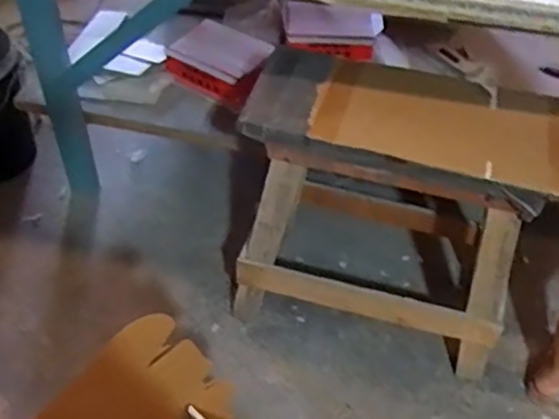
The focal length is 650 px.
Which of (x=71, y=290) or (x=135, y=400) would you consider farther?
(x=71, y=290)

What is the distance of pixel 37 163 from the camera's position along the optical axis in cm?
201.0

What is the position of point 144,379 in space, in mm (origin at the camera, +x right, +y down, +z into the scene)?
(-194, 246, 940)

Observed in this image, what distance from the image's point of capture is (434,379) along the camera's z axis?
61.29 inches

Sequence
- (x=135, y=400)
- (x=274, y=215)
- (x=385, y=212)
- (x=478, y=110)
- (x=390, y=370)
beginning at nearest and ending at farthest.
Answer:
(x=135, y=400)
(x=478, y=110)
(x=274, y=215)
(x=390, y=370)
(x=385, y=212)

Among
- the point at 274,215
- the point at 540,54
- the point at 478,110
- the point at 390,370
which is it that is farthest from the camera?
the point at 540,54

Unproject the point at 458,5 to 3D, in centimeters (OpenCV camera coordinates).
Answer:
(31.8, -36.3, 116.6)

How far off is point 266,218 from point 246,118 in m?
0.26

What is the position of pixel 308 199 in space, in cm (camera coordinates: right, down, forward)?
(7.8, -2.6, 174.7)

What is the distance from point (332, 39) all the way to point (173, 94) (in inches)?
19.92

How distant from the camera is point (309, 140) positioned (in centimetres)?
119.1

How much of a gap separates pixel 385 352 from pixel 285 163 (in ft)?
1.95

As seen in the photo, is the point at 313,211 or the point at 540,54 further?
the point at 540,54

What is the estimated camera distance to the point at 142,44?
1827 millimetres

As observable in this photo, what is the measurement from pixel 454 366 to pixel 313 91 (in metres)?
0.76

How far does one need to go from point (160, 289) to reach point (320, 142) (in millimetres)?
670

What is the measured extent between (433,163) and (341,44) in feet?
2.94

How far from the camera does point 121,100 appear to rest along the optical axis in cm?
177.4

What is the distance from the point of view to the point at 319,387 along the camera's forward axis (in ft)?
5.07

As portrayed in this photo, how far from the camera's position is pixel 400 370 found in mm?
1574

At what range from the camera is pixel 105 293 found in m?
1.65

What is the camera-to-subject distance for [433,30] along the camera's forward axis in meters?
1.97

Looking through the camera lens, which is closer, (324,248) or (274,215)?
(274,215)
